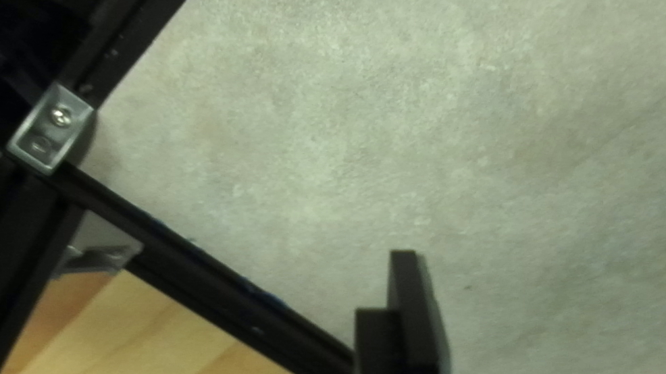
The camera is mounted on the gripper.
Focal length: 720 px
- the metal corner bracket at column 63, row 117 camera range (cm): 30
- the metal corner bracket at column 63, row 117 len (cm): 4
